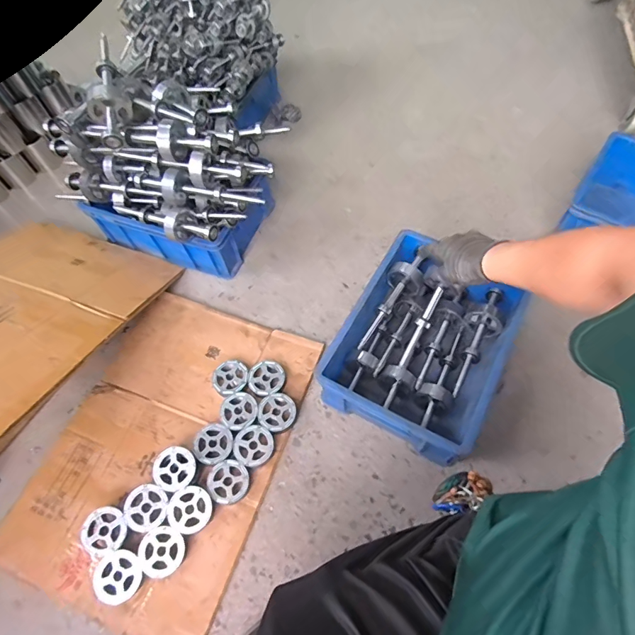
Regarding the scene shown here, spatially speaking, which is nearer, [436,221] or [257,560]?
[257,560]

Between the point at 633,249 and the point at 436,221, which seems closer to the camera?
the point at 633,249

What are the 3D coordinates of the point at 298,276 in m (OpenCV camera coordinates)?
(-0.048, -0.106, 1.054)

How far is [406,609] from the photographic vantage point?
1.193 ft

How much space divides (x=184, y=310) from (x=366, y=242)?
502 millimetres

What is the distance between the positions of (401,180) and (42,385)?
3.338 feet

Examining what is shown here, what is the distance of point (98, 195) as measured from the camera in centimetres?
97.0

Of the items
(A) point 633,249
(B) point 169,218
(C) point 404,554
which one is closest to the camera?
(A) point 633,249

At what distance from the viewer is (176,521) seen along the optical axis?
751 millimetres

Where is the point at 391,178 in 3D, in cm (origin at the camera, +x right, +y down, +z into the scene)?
(21.7, -40.9, 121.0)

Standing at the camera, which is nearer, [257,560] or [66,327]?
[257,560]

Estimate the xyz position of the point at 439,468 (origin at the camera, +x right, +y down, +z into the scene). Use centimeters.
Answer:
(23.8, 29.6, 80.5)

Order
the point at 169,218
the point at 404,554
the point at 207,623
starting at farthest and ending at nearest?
the point at 169,218 > the point at 207,623 > the point at 404,554

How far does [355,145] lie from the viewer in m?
1.266

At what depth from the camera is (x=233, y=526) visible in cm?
77.0

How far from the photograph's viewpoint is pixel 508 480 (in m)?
0.801

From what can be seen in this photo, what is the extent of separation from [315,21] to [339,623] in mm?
2023

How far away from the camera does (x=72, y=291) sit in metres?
0.916

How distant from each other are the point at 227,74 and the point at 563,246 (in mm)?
1059

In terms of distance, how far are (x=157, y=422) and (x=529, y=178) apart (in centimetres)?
112.2

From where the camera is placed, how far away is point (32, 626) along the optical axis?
2.314 ft

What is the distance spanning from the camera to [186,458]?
2.608 feet

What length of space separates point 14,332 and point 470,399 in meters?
0.895
